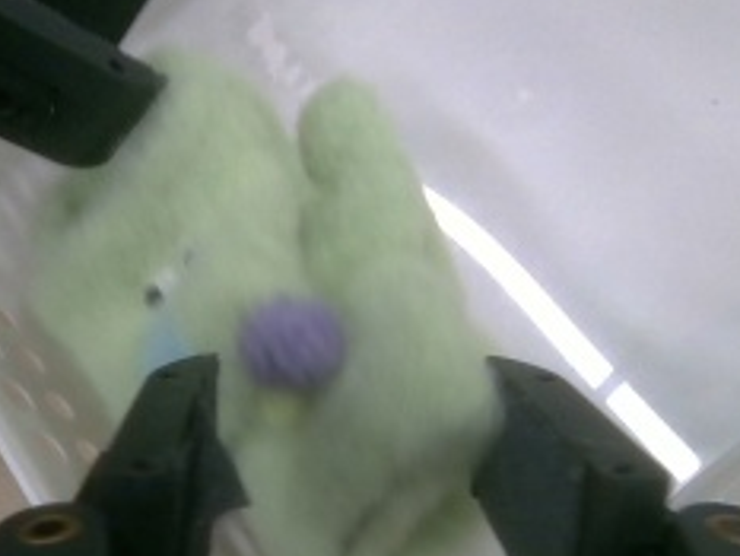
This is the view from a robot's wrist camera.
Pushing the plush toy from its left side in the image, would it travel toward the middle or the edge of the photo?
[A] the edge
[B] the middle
B

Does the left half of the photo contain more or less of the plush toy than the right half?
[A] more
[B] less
A

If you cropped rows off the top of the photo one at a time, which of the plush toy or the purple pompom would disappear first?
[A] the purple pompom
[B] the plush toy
B

